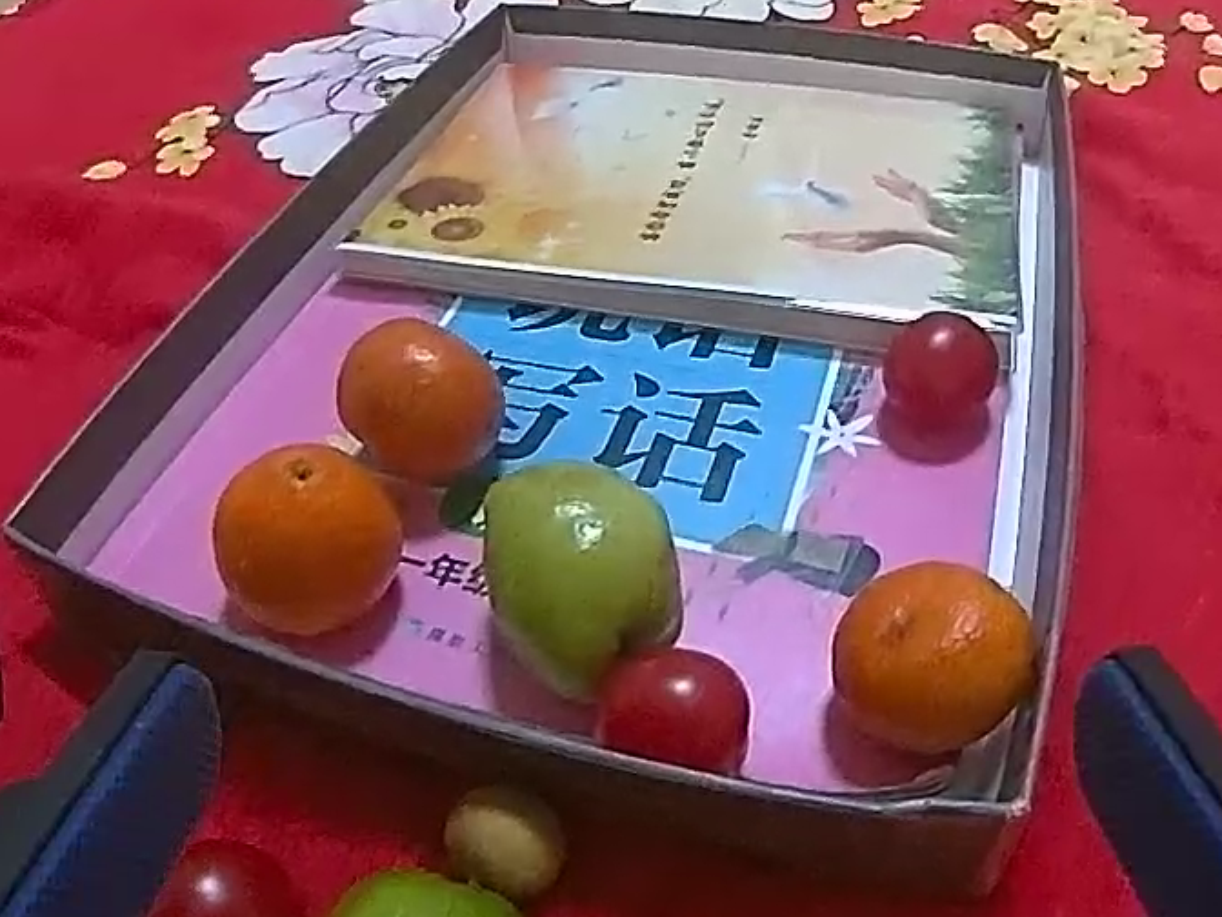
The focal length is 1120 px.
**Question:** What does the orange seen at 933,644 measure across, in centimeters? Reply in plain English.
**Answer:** The real-world width of the orange seen at 933,644 is close to 3.8 cm.

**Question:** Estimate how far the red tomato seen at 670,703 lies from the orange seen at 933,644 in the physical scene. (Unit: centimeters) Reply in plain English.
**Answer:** Taking depth into account, the orange seen at 933,644 and the red tomato seen at 670,703 are 4.9 cm apart.

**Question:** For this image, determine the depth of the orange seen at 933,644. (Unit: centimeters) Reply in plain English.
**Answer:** In camera coordinates, the orange seen at 933,644 has a depth of 19.4 cm.

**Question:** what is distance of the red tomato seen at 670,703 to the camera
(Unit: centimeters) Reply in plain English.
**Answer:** Seen from the camera, the red tomato seen at 670,703 lies at a depth of 19.5 cm.

